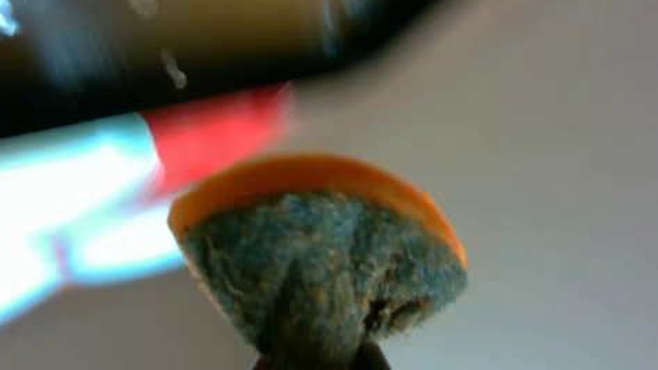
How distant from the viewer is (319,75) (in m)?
0.255

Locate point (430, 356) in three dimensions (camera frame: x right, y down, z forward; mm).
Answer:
(138, 233, 618)

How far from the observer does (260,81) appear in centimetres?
23.0

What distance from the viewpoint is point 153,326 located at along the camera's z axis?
973mm

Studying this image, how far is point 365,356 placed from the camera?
0.073 metres

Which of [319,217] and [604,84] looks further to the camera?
[604,84]

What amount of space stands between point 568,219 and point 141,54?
1.251ft

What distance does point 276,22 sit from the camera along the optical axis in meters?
0.213

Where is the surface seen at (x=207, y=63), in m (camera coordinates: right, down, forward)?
(-0.058, -0.058, 0.215)

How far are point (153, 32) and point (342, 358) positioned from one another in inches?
6.19

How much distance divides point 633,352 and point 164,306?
887 mm

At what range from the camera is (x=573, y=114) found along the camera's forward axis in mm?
380

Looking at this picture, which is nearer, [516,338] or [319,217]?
[319,217]

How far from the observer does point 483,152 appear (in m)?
0.463

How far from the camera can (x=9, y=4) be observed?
5.35 inches

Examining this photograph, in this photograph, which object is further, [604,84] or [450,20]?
[604,84]

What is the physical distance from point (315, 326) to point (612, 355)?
0.447 m

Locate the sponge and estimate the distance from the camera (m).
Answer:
(323, 252), 0.077 m
